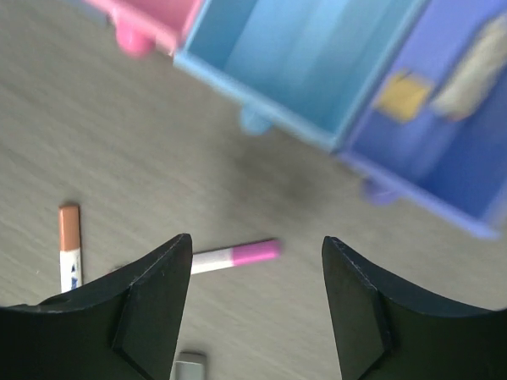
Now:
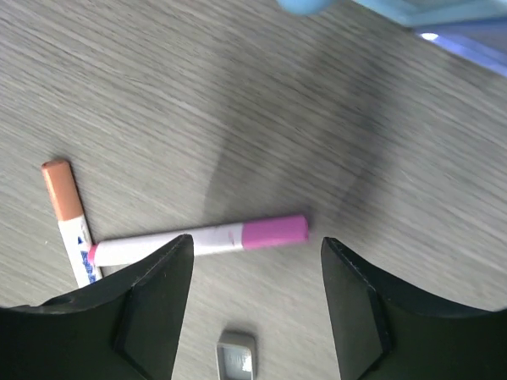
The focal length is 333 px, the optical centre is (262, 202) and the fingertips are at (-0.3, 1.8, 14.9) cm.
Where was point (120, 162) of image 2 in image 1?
[119, 210]
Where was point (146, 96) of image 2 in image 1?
[149, 164]
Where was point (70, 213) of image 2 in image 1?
[71, 246]
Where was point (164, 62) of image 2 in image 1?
[166, 145]
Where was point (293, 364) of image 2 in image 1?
out of view
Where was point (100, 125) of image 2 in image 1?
[109, 182]
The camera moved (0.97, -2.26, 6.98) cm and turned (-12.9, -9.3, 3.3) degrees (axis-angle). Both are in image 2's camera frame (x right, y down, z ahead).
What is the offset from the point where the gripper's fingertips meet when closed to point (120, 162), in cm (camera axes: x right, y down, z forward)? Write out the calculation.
Match in image 1: (119, 210)
Lens distortion: small
Without the rotation = (119, 210) rotated by (12.9, 9.3, -3.3) degrees = (176, 142)
Shift in x = 176 - 120 = 56 px
Pixels from centre = 176 - 262 = -86 px
Depth = (focal length × move right - pixels from centre × move ahead) / shift = (333 × 0.97 - (-86) × 6.98) / 56 = (323.01 - (-600.28)) / 56 = 923.29 / 56 = 16.5 cm
Right of the camera = (x - centre x) × depth / focal length = (120 - 262) × 16.5 / 333 = -7.0 cm
Down from the camera = (y - centre y) × depth / focal length = (162 - 202) × 16.5 / 333 = -2.0 cm
From the fingertips = (right, down, depth) - fingertips = (-7.0, -2.0, 16.5) - (-0.3, 1.8, 14.9) = (-6.7, -3.8, 1.6) cm
Between the fingers? no
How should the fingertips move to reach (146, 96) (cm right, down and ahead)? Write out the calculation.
Match in image 1: (149, 164)
Lens distortion: small
Without the rotation = (149, 164) rotated by (12.9, 9.3, -3.3) degrees = (199, 93)
Shift in x = 199 - 146 = 53 px
Pixels from centre = 199 - 262 = -63 px
Depth = (focal length × move right - pixels from centre × move ahead) / shift = (333 × 0.97 - (-63) × 6.98) / 53 = (323.01 - (-439.74)) / 53 = 762.75 / 53 = 14.4 cm
Right of the camera = (x - centre x) × depth / focal length = (146 - 262) × 14.4 / 333 = -5.0 cm
Down from the camera = (y - centre y) × depth / focal length = (96 - 202) × 14.4 / 333 = -4.6 cm
From the fingertips = (right, down, depth) - fingertips = (-5.0, -4.6, 14.4) - (-0.3, 1.8, 14.9) = (-4.7, -6.4, -0.5) cm
Between the fingers? no
